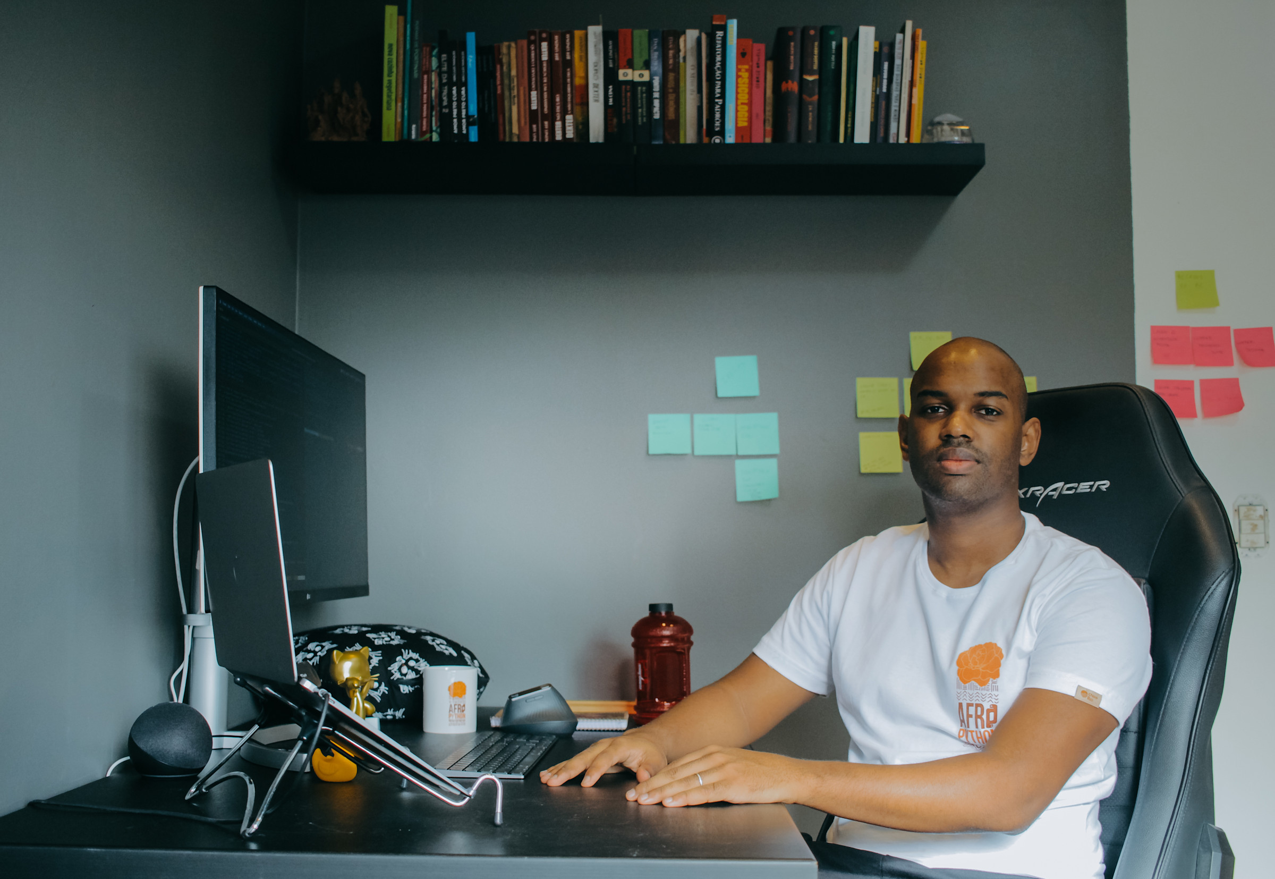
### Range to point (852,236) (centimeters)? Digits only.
234.3

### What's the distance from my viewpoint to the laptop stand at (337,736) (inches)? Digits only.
51.3

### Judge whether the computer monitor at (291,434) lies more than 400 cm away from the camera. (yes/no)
no

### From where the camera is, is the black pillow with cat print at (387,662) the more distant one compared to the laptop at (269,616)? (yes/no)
yes

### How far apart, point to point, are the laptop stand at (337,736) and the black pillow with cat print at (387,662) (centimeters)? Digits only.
51.8

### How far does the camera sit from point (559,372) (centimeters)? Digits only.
232.1

